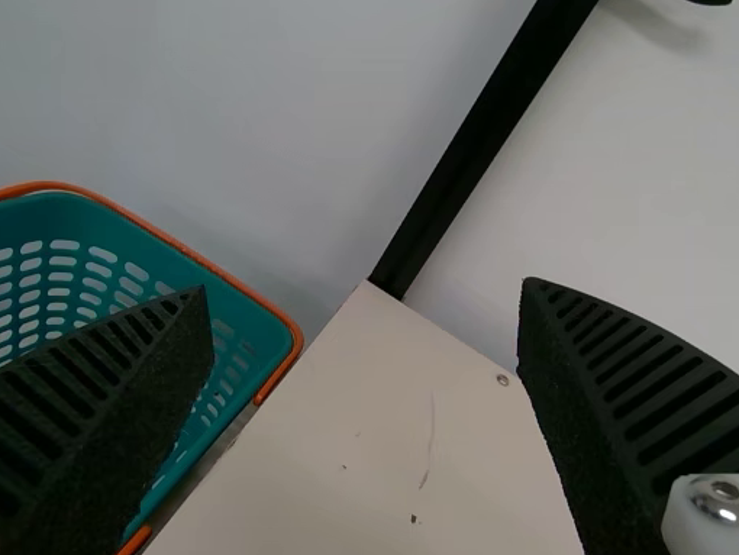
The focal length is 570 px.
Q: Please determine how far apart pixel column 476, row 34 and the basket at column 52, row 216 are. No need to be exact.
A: 42 centimetres
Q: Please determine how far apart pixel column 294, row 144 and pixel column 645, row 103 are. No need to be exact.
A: 35 centimetres
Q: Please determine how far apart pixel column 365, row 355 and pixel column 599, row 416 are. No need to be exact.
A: 41 centimetres
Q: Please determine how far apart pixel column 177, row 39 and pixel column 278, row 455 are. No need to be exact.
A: 45 centimetres
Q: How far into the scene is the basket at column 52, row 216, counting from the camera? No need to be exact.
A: 54 centimetres
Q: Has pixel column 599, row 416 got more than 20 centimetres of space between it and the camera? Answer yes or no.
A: no
